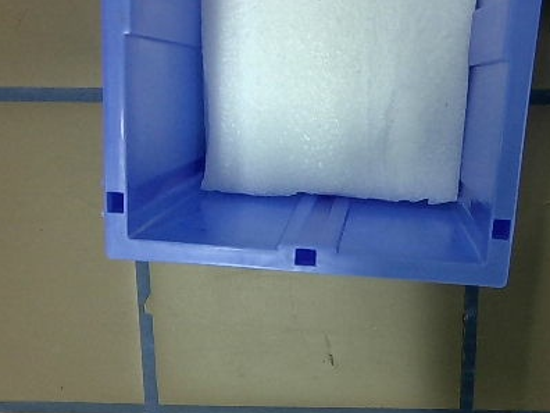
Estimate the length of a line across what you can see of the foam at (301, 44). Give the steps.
Physical size ~ 16.0 cm
Edge pixels: (203, 44), (467, 44)
Apparent size = 467 - 203 = 264 px
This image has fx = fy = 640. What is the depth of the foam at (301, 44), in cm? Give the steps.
Distance = focal length * physical size / apparent size = 640 * 16.0 / 264 = 38.8 cm
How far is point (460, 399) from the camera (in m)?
0.48
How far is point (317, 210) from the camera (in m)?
0.39
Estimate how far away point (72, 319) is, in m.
0.48
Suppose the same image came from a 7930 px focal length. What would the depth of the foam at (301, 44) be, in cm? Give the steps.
Distance = focal length * physical size / apparent size = 7930 * 16.0 / 264 = 480.6 cm
